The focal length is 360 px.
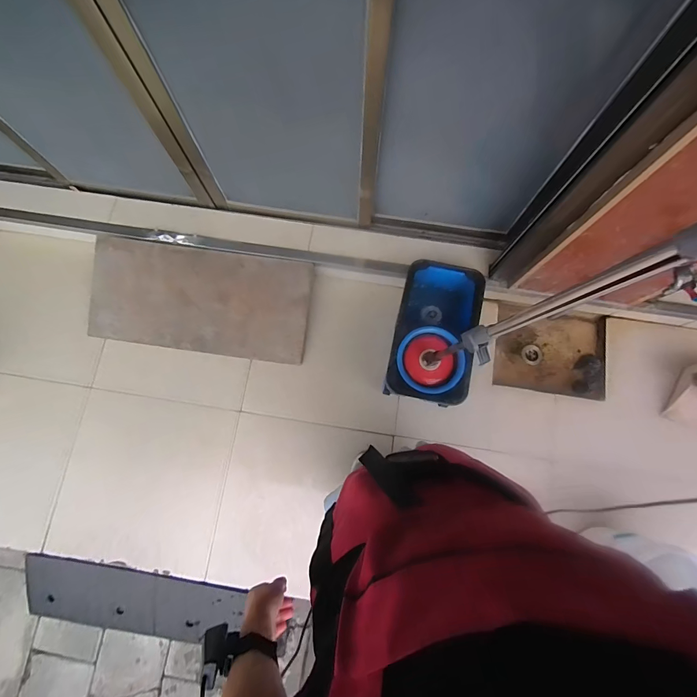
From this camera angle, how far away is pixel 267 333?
4.558ft

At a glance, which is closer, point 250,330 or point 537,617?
point 537,617

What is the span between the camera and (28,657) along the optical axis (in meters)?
1.05

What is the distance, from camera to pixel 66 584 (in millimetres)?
1108

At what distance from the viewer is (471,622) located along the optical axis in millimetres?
219

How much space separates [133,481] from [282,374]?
0.64 meters

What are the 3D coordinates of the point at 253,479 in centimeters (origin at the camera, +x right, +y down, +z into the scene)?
(-34.3, 47.4, 129.0)

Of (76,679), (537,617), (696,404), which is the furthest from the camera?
(696,404)

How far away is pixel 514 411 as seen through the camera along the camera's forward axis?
131.1 centimetres

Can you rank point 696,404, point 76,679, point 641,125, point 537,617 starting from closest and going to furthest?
1. point 537,617
2. point 641,125
3. point 76,679
4. point 696,404

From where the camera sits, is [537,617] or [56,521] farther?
[56,521]

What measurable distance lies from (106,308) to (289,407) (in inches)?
31.26

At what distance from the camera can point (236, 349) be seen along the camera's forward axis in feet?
4.53

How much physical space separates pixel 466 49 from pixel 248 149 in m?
1.18

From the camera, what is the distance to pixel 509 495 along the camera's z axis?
486 mm

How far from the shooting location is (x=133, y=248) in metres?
1.32

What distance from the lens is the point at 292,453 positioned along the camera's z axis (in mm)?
1345

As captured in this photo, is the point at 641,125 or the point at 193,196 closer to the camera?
the point at 641,125

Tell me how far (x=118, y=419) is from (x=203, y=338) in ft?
1.40

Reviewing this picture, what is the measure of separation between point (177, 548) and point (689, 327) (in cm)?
196.6

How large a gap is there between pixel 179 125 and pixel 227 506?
3.890 ft

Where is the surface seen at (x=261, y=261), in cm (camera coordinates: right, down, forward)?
(-33.0, -33.0, 135.5)

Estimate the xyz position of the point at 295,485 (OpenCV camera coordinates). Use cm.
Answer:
(-19.5, 49.9, 130.6)
